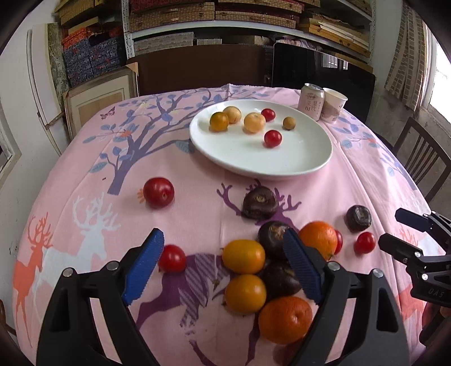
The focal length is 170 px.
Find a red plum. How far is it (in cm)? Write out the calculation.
Position in the image: (158, 192)
Opposite edges: (152, 177), (164, 207)
Span in the image = √((164 − 152)² + (207 − 177)²) = 32 px
Physical span ≈ 3.8 cm
Depth = focal length × physical span ÷ span in the image = 170 × 3.8 ÷ 32 = 20.2 cm
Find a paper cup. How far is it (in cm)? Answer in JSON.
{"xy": [334, 108], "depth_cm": 34.4}
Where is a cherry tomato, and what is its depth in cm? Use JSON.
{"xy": [172, 258], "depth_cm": 14.5}
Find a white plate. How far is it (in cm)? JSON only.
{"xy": [282, 163], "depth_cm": 25.8}
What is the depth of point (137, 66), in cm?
79.0
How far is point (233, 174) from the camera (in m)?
0.25
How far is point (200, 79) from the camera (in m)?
0.94
